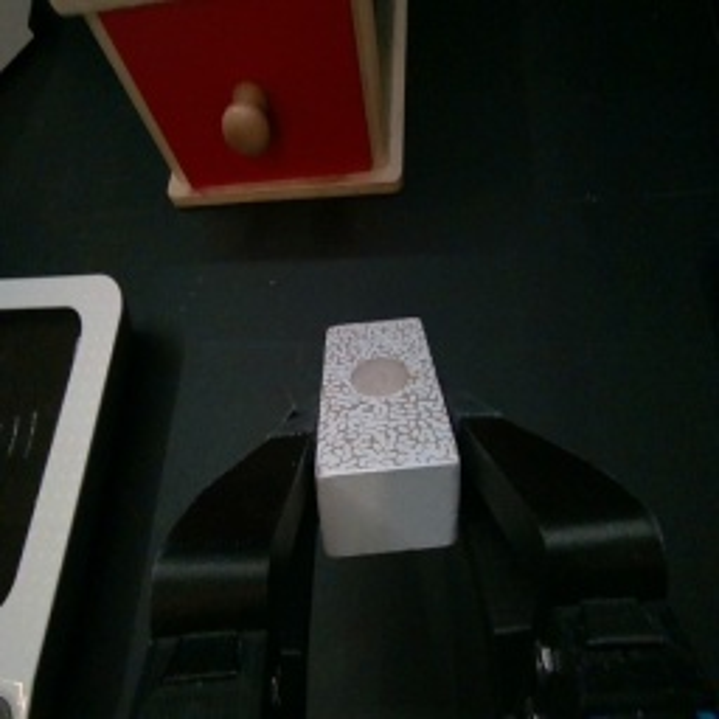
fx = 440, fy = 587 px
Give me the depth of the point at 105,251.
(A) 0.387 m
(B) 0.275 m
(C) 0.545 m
B
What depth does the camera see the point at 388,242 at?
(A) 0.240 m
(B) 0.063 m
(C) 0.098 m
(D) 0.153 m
A
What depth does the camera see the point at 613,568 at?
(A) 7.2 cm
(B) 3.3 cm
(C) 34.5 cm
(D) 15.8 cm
A
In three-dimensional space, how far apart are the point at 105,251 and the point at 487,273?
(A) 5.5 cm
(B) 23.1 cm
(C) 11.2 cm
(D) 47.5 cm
B
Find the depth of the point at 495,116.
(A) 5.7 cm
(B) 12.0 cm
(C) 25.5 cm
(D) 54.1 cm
C
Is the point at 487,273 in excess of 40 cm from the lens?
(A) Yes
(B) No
B
